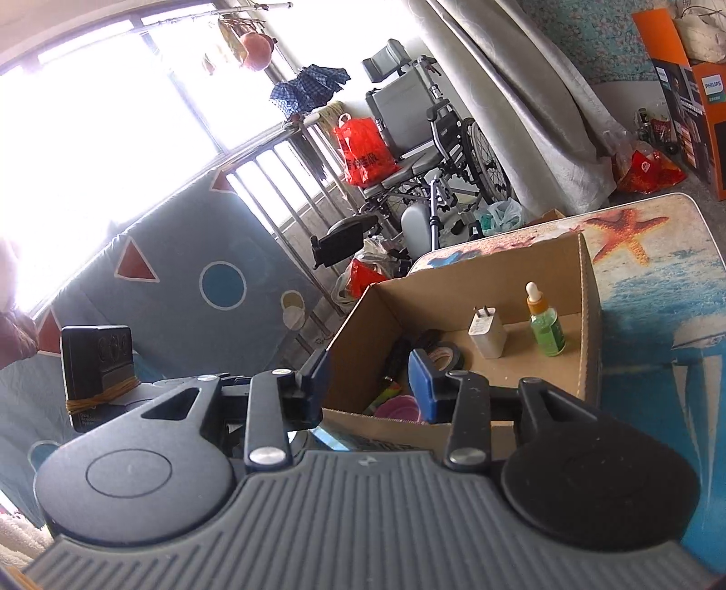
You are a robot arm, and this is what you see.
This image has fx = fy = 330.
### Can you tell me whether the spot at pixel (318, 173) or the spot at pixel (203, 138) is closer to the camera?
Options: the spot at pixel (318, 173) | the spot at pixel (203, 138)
the spot at pixel (203, 138)

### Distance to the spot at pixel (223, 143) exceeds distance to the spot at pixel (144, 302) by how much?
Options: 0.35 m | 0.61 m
0.61 m

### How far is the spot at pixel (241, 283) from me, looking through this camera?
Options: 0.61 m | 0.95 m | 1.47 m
1.47 m

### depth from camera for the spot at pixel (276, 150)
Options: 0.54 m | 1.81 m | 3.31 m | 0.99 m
1.81 m

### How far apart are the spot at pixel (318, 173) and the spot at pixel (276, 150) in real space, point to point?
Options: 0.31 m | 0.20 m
0.31 m

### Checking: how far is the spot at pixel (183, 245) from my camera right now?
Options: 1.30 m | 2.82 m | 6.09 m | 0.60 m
1.30 m

